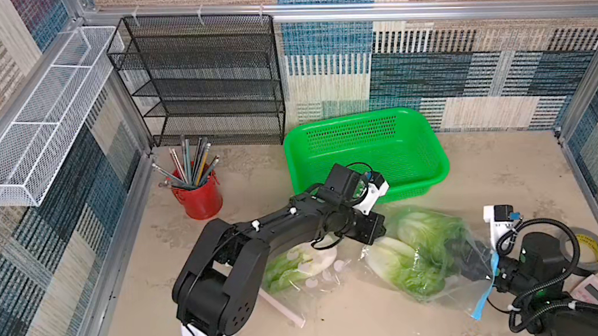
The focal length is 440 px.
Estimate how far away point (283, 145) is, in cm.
109.3
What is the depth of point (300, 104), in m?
1.182
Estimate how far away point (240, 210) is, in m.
1.078
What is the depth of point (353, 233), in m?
0.869
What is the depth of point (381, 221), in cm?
87.6
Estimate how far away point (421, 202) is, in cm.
106.2
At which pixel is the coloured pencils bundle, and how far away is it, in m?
(199, 170), 1.024 m
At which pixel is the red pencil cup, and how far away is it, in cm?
(203, 202), 106.0 cm
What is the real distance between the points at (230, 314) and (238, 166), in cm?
67.5
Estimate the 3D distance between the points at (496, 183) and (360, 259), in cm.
44.1
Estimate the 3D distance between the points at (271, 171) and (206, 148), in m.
0.209
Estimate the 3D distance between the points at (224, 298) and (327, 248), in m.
0.353
